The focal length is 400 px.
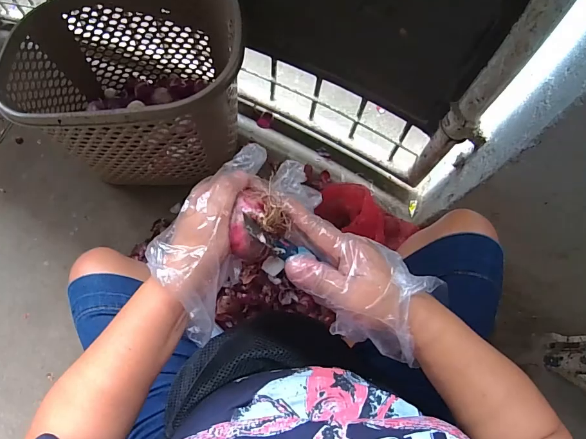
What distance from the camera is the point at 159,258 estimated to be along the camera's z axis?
274 mm

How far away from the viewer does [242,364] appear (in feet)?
1.243

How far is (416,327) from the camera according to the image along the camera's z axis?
287mm

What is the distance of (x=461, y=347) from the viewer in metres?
0.284

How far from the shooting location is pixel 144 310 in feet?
0.903

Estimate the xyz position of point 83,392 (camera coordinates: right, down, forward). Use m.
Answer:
(-0.155, 0.131, 0.248)

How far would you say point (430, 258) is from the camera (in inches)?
17.61

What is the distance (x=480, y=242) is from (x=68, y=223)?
2.868 ft

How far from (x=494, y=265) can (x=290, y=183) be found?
27.2 centimetres

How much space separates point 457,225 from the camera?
0.447m

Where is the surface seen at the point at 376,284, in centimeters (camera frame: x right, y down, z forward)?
(6.1, 4.6, 28.0)

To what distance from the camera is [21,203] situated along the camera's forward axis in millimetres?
870

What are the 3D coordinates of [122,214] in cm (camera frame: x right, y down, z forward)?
(-39.6, -1.7, 86.4)

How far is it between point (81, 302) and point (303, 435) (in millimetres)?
355

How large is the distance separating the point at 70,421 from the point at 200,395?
0.143 meters

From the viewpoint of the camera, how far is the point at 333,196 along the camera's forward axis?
32.27 inches
